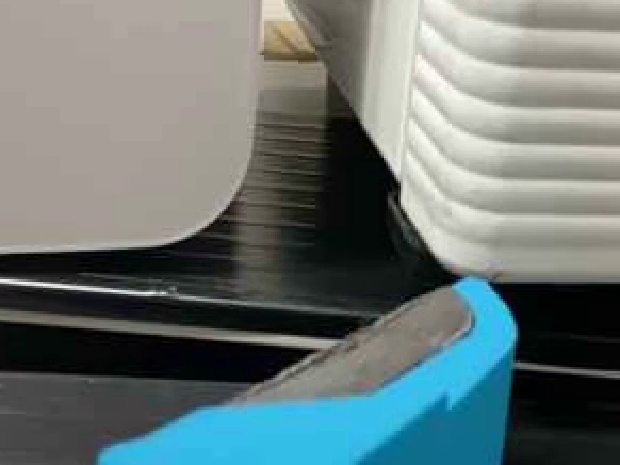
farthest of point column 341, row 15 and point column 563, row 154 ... Point column 341, row 15.
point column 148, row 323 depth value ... 27.4 centimeters.
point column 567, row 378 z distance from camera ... 27.1 centimeters.
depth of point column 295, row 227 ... 31.9 centimeters.
